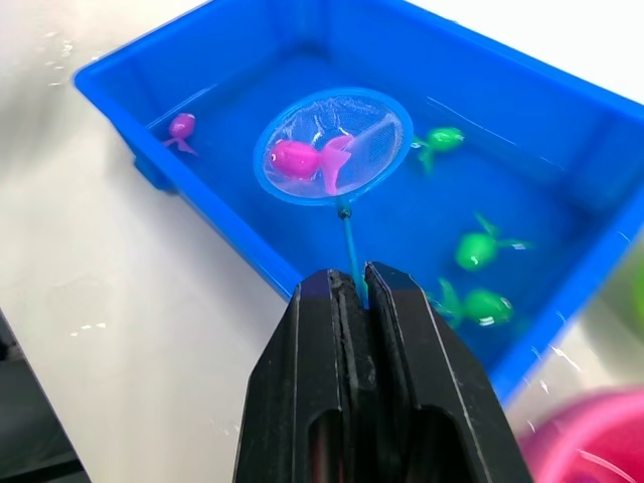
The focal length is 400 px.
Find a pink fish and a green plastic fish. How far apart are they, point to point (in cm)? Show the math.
Pink fish: pixel (182, 126), depth ≈ 29.4 cm
Green plastic fish: pixel (444, 140), depth ≈ 26.2 cm
Gap across the image ≈ 18.7 cm
Depth gap = 29.4 - 26.2 = 3.2 cm
Distance = √(gap across the image² + depth gap²) = √(18.7² + 3.2²) = 19.0 cm
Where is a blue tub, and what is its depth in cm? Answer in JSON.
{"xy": [548, 165], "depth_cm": 24.0}
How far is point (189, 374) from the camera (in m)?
0.230
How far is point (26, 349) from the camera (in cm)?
24.9
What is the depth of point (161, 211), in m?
0.285
